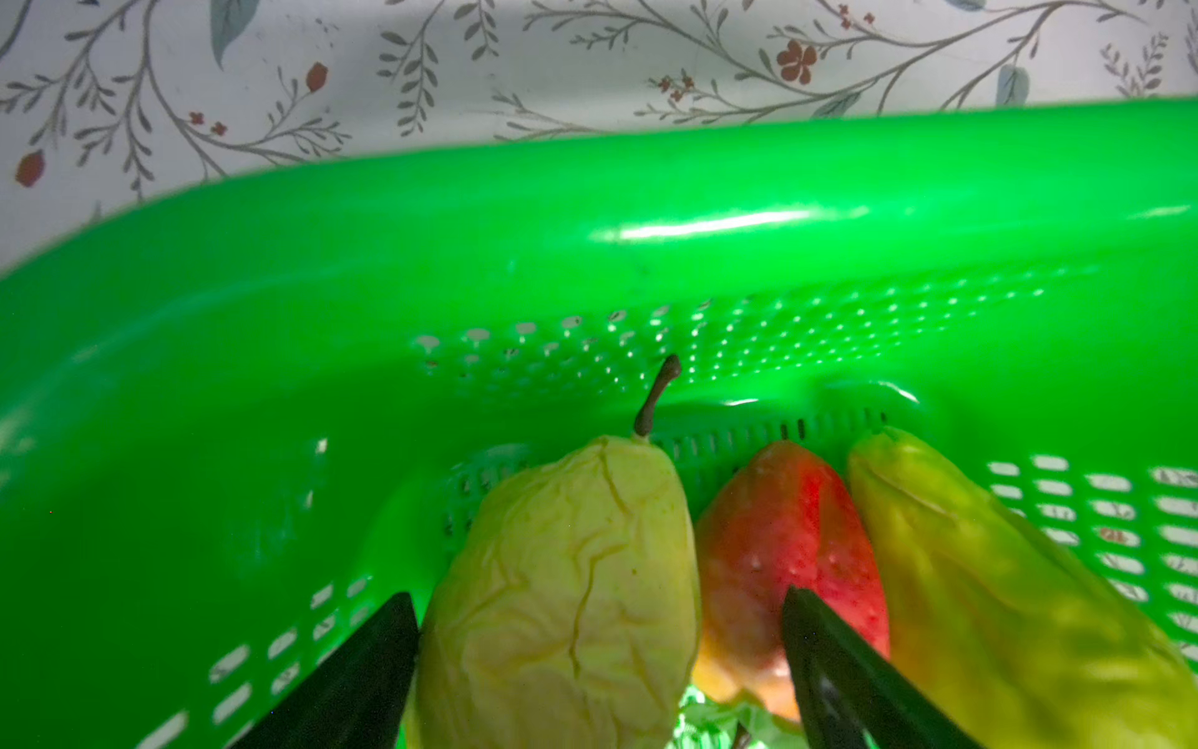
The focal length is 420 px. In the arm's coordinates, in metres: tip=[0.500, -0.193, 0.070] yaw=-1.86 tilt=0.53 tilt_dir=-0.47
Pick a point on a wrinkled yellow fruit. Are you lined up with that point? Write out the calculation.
Wrinkled yellow fruit: pixel (559, 641)
Where the gripper would land: (595, 618)
Gap right in the picture: about -0.008 m
Gap up in the picture: about 0.006 m, after correcting for the viewing angle (in raw pixels, the point is below the landing spot)
Picture right, in the arm's axes = (cos(yaw), sin(yaw)) = (cos(-1.86), sin(-1.86)) = (-0.285, -0.958)
Picture up, in the arm's axes = (-sin(yaw), cos(yaw)) = (0.958, -0.285)
Move = gap right * picture right + gap up * picture up = -0.008 * (-0.285, -0.958) + 0.006 * (0.958, -0.285) = (0.008, 0.006) m
Target = tip + move = (0.500, -0.193) + (0.008, 0.006) = (0.508, -0.187) m
Length of the move = sqrt(0.008^2 + 0.006^2) = 0.010 m
Lined up (within 0.02 m)? 0.010 < 0.02, so yes
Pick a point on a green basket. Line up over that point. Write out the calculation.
Green basket: pixel (351, 274)
Where the gripper would land: (595, 618)
Gap right in the picture: about -0.034 m
Gap up in the picture: about 0.060 m
Picture right, in the arm's axes = (cos(yaw), sin(yaw)) = (cos(-1.86), sin(-1.86)) = (-0.285, -0.958)
Picture up, in the arm's axes = (-sin(yaw), cos(yaw)) = (0.958, -0.285)
Move = gap right * picture right + gap up * picture up = -0.034 * (-0.285, -0.958) + 0.060 * (0.958, -0.285) = (0.067, 0.015) m
Target = tip + move = (0.500, -0.193) + (0.067, 0.015) = (0.567, -0.178) m
Length of the move = sqrt(0.067^2 + 0.015^2) = 0.069 m
Already lined up (within 0.02 m)? 0.069 >= 0.02, so no
